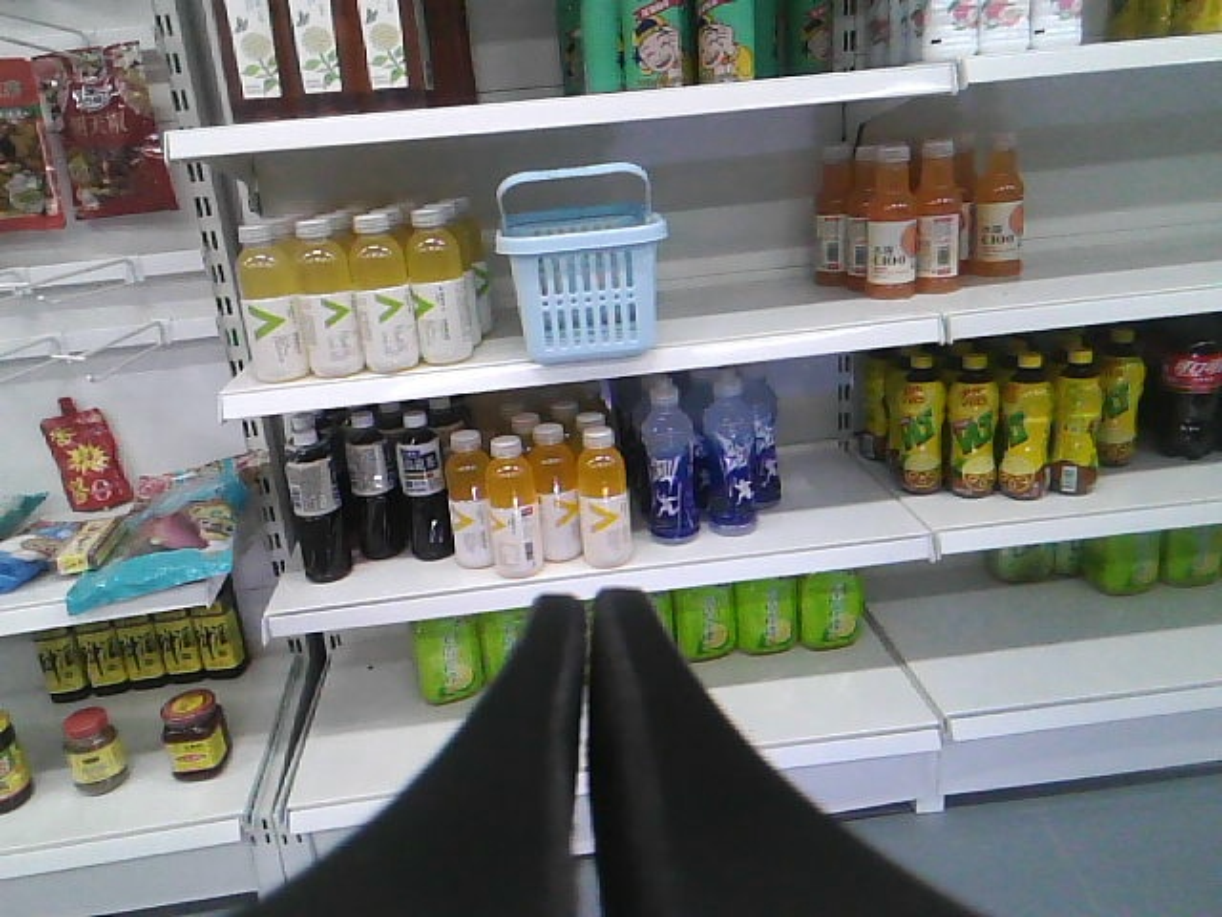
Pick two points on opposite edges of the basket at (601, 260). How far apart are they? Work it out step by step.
True size ≈ 16.3 cm
Opposite edges: (512, 269), (655, 256)
Apparent size = √((655 - 512)² + (269 - 256)²) = 144 px
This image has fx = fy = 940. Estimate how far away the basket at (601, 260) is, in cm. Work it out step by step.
Distance from the camera = focal length · true size / apparent size = 940 · 16.3 / 144 = 106.4 cm
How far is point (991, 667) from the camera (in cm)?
138.4
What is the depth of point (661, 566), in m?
1.247
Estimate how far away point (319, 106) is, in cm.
105.4
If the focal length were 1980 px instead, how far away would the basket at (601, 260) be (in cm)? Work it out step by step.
Distance from the camera = focal length · true size / apparent size = 1980 · 16.3 / 144 = 224.1 cm
